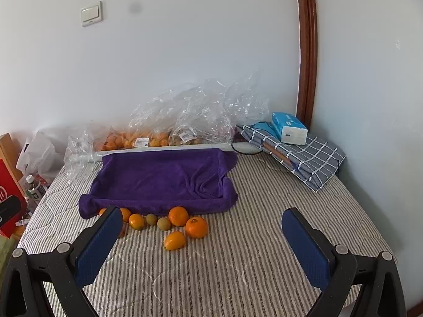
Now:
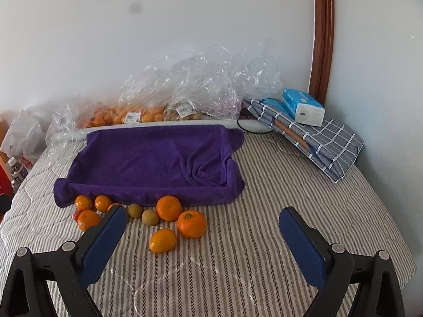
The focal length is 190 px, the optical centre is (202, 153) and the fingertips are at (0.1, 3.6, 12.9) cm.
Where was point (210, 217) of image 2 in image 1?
[211, 222]
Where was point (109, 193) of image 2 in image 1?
[129, 206]
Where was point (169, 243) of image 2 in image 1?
[180, 242]
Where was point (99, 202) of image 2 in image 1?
[123, 214]
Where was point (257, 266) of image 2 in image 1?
[248, 258]
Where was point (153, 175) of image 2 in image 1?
[164, 191]
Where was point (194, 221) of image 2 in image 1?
[199, 224]
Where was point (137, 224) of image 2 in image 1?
[154, 230]
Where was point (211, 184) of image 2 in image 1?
[211, 197]
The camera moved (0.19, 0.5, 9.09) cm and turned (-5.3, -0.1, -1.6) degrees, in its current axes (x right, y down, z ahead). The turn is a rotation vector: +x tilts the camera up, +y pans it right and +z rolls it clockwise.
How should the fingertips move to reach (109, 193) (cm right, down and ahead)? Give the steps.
Match in image 1: (129, 206)
Lens distortion: too large to triangulate
Depth by eye ≈ 30.0 cm
Right of the camera ≈ -16.4 cm
Down from the camera ≈ 7.0 cm
From the fingertips = (right, down, depth) - fingertips = (-16.4, 7.0, 30.0) - (0.1, 3.6, 12.9) = (-16.5, 3.4, 17.1) cm
Would the fingertips close on that exact spot? no
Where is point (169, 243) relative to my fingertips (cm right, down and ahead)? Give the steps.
Match in image 1: (180, 242)
Lens distortion: large, but it mostly cancels out here
Corrected for the turn = (180, 242) rotated by (5.3, 0.1, 1.6) degrees = (179, 221)
Disparity in y = 221 - 243 = -22 px
Pixels from centre = 221 - 153 = 68 px
Depth = (focal length × move down - pixels from centre × move ahead) / disparity = (190 × 0.5 - 68 × 9.09) / (-22) = (95 - 618.12) / (-22) = -523.12 / (-22) = 23.8 cm
Right of the camera ≈ -4.5 cm
Down from the camera ≈ 12.4 cm
From the fingertips = (right, down, depth) - fingertips = (-4.5, 12.4, 23.8) - (0.1, 3.6, 12.9) = (-4.6, 8.8, 10.9) cm
Would the fingertips close on that exact spot? no
